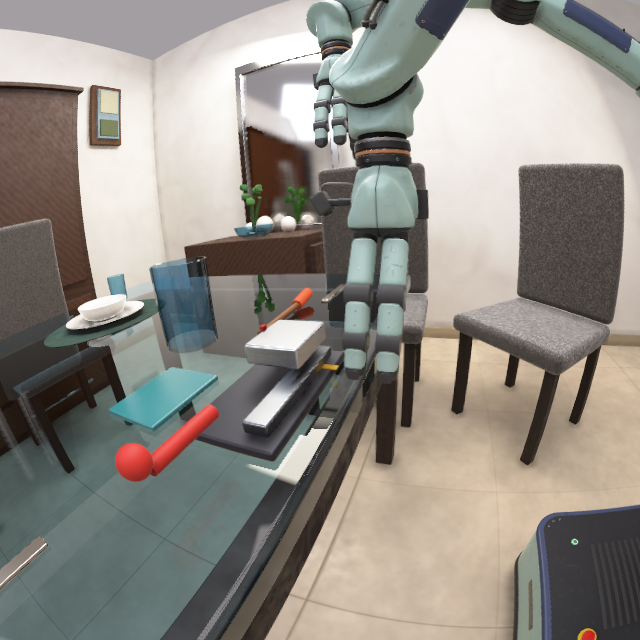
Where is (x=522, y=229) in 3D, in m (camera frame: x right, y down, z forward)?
(1.021, -0.456, 1.385)

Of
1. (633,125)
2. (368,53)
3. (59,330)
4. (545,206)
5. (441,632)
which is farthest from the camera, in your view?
(633,125)

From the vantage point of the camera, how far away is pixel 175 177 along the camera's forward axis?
2804mm

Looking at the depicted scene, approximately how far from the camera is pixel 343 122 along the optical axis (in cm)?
42.9

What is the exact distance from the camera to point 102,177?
2.276 meters

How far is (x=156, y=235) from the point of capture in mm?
3008

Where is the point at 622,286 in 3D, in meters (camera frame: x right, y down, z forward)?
(2.342, -0.259, 1.750)

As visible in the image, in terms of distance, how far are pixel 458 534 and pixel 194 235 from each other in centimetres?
308.7

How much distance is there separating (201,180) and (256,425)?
297.7cm

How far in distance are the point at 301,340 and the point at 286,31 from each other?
2.914 m

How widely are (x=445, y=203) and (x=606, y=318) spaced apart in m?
1.399

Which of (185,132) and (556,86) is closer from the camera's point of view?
(556,86)

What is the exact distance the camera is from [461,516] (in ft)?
3.015

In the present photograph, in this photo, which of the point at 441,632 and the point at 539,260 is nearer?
the point at 441,632

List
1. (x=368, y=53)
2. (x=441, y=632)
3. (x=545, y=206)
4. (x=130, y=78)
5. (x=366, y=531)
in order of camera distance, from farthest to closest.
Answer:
(x=130, y=78)
(x=545, y=206)
(x=366, y=531)
(x=441, y=632)
(x=368, y=53)

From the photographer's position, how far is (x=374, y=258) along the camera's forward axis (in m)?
0.298

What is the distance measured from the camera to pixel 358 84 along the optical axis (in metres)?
0.250

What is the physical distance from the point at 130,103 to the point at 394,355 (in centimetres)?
357.8

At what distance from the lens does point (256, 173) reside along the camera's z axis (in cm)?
241.5

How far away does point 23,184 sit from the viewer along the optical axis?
1236 mm

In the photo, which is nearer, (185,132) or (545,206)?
(545,206)

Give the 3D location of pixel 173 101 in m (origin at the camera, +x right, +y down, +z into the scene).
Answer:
(-1.465, -2.185, 2.527)

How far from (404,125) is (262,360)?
315 mm
